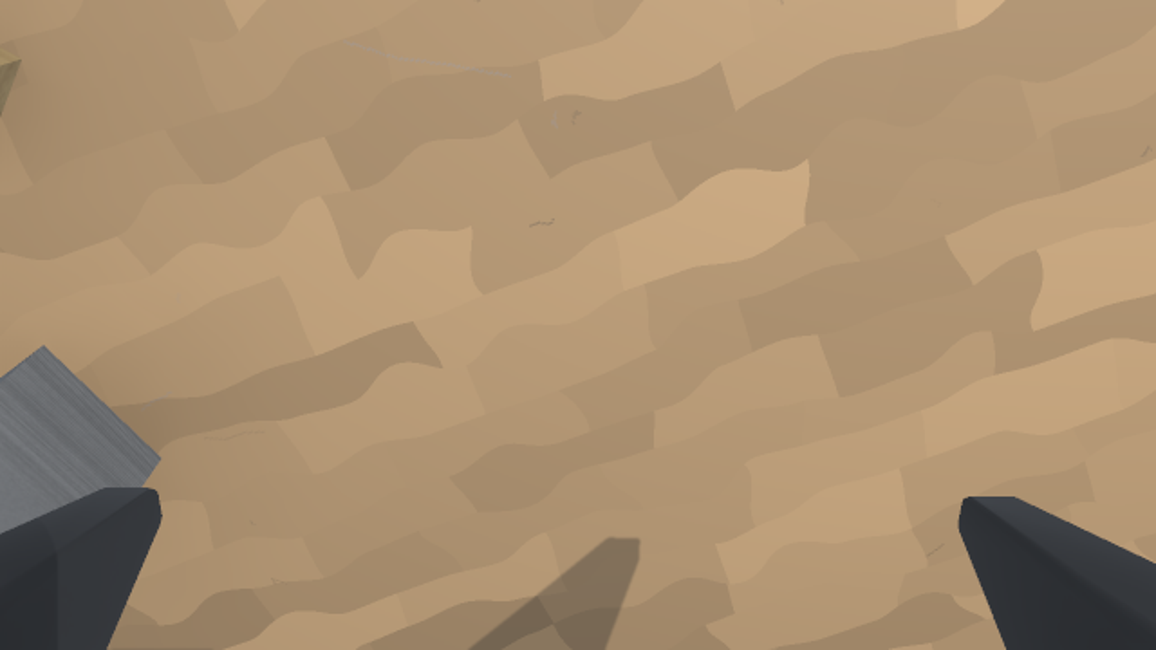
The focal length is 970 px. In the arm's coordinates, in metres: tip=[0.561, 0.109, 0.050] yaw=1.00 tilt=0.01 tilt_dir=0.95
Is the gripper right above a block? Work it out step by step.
Block: pixel (60, 441)
Going straight down, the gripper lands at: (559, 292)
Error right in the picture ≈ -0.091 m
Error up in the picture ≈ -0.023 m
Picture right, in the arm's axes = (cos(yaw), sin(yaw)) = (cos(1.00), sin(1.00)) = (0.540, 0.841)
Picture up, in the arm's axes = (-sin(yaw), cos(yaw)) = (-0.841, 0.540)
Move = error right × picture right + error up × picture up = -0.091 × (0.540, 0.841) + (-0.023) × (-0.841, 0.540) = (-0.030, -0.089) m
Goal = tip + move = (0.561, 0.109) + (-0.030, -0.089) = (0.531, 0.020) m
Distance to move = √((-0.030)² + (-0.089)²) = 0.094 m
Lined up (within 0.02 m)? 0.094 ≥ 0.02, so no
